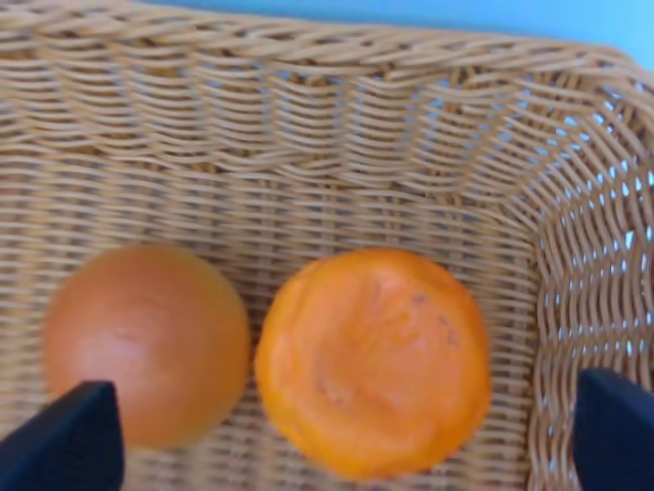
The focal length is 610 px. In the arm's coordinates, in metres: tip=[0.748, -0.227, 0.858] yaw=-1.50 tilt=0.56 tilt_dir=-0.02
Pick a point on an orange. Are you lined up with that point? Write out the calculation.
Orange: pixel (373, 358)
Where the gripper would land: (326, 388)
Gap right in the picture ≈ 0.015 m
Gap up in the picture ≈ 0.009 m
Picture right, in the arm's axes = (cos(yaw), sin(yaw)) = (cos(-1.50), sin(-1.50)) = (0.071, -0.997)
Picture up, in the arm's axes = (-sin(yaw), cos(yaw)) = (0.997, 0.071)
Move = gap right × picture right + gap up × picture up = 0.015 × (0.071, -0.997) + 0.009 × (0.997, 0.071) = (0.010, -0.014) m
Target = tip + move = (0.748, -0.227) + (0.010, -0.014) = (0.758, -0.241) m
Length of the move = √(0.010² + (-0.014)²) = 0.017 m
Lined up (within 0.02 m)? 0.017 < 0.02, so yes
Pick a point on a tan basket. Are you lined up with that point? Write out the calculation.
Tan basket: pixel (308, 123)
Where the gripper would land: (326, 388)
Gap right in the picture ≈ -0.005 m
Gap up in the picture ≈ 0.096 m
Picture right, in the arm's axes = (cos(yaw), sin(yaw)) = (cos(-1.50), sin(-1.50)) = (0.071, -0.997)
Picture up, in the arm's axes = (-sin(yaw), cos(yaw)) = (0.997, 0.071)
Move = gap right × picture right + gap up × picture up = -0.005 × (0.071, -0.997) + 0.096 × (0.997, 0.071) = (0.095, 0.012) m
Target = tip + move = (0.748, -0.227) + (0.095, 0.012) = (0.843, -0.215) m
Length of the move = √(0.095² + 0.012²) = 0.096 m
Lined up (within 0.02 m)? 0.096 ≥ 0.02, so no
